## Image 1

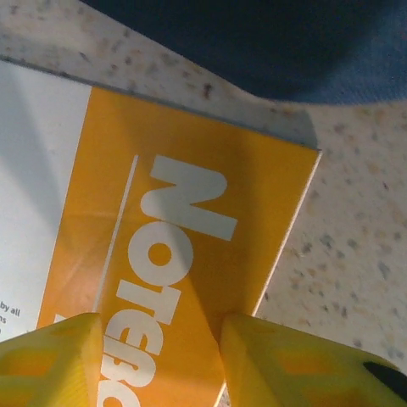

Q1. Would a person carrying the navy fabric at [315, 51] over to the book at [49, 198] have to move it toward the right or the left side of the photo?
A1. left

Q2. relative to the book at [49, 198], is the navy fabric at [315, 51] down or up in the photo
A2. up

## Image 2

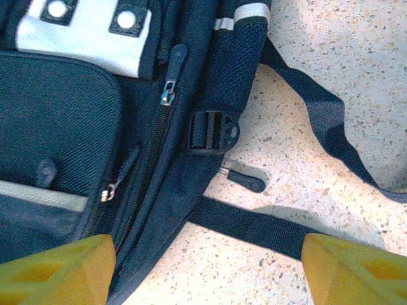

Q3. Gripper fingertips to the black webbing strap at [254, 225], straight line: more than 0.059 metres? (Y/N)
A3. Y.

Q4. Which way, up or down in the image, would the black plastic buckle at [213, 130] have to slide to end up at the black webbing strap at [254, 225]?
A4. down

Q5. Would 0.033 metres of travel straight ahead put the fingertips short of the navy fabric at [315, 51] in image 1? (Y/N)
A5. N.

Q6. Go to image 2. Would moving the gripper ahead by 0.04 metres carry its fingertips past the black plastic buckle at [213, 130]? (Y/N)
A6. N.

